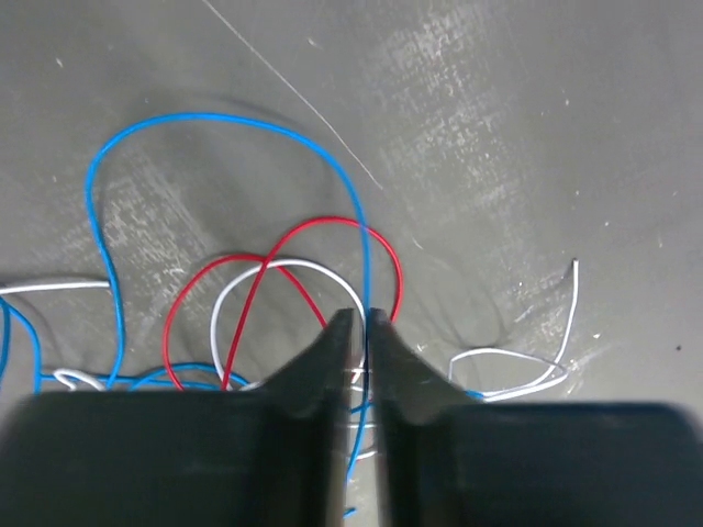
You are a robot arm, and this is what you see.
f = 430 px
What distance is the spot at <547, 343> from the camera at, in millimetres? Around 215 millimetres
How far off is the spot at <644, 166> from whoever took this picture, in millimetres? Around 179 millimetres
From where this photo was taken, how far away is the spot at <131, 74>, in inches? Around 5.3 inches
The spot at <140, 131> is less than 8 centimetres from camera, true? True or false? False
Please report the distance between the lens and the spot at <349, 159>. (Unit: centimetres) Around 15.7 centimetres
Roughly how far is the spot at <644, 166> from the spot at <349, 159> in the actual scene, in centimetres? Around 12.6 centimetres
